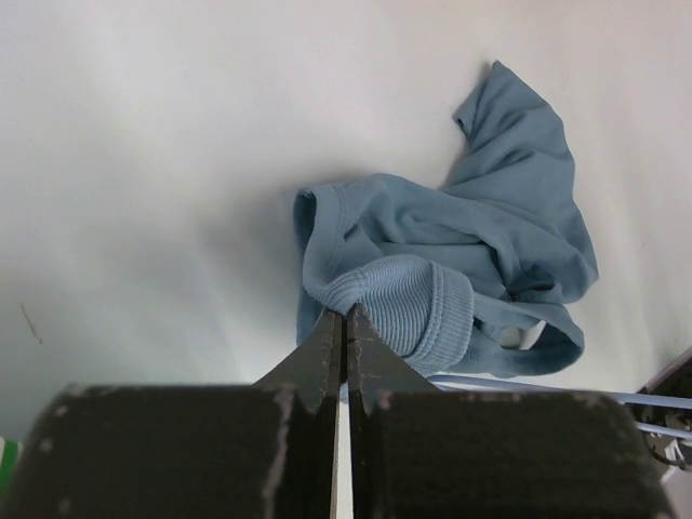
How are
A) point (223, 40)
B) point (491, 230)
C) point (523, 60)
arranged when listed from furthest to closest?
point (523, 60) > point (491, 230) > point (223, 40)

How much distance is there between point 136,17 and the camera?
263mm

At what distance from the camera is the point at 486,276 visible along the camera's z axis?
0.36 meters

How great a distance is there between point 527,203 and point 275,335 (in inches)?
9.81

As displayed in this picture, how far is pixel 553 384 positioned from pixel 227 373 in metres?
0.34

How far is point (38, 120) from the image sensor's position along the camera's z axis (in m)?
0.24

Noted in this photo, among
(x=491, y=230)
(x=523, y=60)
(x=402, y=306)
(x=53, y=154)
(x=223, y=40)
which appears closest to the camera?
(x=402, y=306)

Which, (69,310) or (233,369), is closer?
(69,310)

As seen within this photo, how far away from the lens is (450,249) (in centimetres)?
33.6

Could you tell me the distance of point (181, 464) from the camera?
31mm

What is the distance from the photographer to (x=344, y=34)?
32.7 cm

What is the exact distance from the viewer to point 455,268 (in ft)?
1.12

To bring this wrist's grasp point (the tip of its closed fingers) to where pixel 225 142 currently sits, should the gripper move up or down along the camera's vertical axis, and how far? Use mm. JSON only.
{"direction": "up", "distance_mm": 100}

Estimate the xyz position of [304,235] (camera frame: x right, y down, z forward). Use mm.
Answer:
(-33, -20, 306)

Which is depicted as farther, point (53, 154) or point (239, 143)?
point (239, 143)

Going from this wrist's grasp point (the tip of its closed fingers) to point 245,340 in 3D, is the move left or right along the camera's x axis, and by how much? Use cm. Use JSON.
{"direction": "left", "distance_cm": 7.1}

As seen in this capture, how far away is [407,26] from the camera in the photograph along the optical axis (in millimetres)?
353

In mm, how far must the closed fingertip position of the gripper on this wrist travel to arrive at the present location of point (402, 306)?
23

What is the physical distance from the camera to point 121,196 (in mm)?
260

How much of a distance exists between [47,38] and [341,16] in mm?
198

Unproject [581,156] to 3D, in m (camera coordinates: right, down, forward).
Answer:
(0.251, -0.116, 0.454)

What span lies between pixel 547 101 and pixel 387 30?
0.635ft

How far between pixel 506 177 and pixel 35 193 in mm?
342

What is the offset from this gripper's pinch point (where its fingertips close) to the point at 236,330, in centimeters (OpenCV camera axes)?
(-7.7, 2.9, 14.3)

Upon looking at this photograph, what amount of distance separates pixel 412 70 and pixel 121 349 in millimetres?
307

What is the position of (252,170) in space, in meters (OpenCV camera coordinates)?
(-0.068, -0.065, 0.297)

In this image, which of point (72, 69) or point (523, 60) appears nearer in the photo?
point (72, 69)
